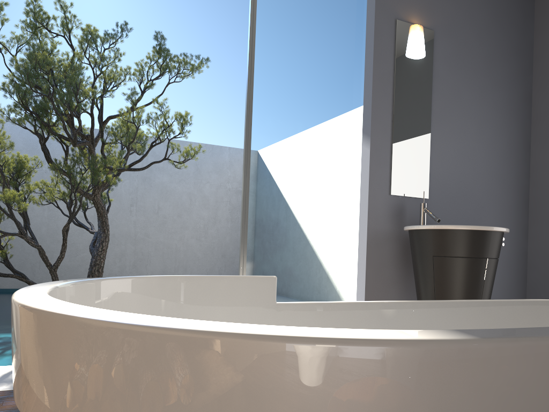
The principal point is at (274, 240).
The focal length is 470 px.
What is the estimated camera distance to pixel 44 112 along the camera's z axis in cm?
450

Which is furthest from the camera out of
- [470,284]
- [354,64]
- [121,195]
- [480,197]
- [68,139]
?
[121,195]

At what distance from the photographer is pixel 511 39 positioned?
395 centimetres

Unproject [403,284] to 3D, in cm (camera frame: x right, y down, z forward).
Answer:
(94, 32, 346)

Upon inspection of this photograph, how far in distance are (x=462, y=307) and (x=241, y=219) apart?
67.8 inches

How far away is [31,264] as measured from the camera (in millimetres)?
7747

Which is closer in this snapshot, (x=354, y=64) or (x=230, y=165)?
(x=354, y=64)

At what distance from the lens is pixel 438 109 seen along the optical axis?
3604 millimetres

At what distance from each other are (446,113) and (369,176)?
2.94 feet

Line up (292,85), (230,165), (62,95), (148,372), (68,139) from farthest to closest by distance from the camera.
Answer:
(230,165) → (68,139) → (62,95) → (292,85) → (148,372)

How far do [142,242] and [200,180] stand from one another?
5.21 feet

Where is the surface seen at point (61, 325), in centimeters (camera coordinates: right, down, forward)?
(-22, 9, 48)

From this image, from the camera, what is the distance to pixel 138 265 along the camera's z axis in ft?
27.8

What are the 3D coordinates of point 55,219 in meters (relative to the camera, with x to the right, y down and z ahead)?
(-3.65, -0.35, 7.90)

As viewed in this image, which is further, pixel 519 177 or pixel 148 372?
pixel 519 177

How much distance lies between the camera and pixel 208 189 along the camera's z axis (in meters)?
9.03

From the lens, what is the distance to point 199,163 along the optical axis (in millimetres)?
8953

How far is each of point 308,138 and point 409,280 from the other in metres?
1.27

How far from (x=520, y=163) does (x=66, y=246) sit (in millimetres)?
4581

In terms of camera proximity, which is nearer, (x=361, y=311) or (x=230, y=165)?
(x=361, y=311)

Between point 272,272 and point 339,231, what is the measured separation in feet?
1.93

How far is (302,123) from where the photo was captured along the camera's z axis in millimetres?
3230

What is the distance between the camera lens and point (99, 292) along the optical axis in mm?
943
